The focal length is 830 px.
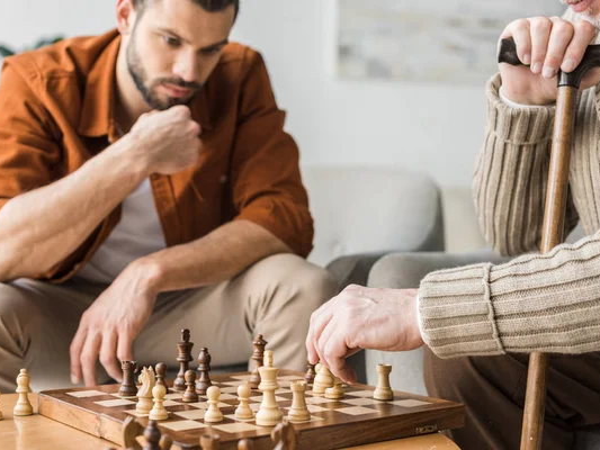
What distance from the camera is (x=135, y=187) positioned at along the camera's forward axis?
179 cm

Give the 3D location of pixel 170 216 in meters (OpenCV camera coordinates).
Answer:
(-0.31, -0.02, 1.97)

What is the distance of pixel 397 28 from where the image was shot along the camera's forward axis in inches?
134

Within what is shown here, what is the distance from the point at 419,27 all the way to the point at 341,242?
129 centimetres

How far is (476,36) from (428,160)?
0.54 meters

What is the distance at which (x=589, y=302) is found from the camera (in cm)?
102

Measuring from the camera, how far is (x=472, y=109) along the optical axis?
11.4ft

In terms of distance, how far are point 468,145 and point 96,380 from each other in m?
2.24

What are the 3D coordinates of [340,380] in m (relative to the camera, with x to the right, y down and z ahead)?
(0.06, 0.23, 1.25)

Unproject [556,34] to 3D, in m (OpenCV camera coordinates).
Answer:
(0.39, -0.29, 1.26)

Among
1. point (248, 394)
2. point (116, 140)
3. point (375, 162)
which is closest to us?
point (248, 394)

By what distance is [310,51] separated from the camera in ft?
11.1

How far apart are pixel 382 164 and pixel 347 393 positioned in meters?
2.31

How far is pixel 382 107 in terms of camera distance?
11.3ft

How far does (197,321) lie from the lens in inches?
73.0

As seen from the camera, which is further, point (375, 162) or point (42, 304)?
point (375, 162)

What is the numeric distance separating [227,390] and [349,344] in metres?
0.27

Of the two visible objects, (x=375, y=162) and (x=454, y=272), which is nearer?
(x=454, y=272)

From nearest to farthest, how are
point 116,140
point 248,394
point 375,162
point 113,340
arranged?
1. point 248,394
2. point 113,340
3. point 116,140
4. point 375,162

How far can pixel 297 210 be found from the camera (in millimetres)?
1978

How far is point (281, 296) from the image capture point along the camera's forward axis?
1740 millimetres

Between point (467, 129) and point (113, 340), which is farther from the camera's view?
point (467, 129)

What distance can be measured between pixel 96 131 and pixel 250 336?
610 millimetres
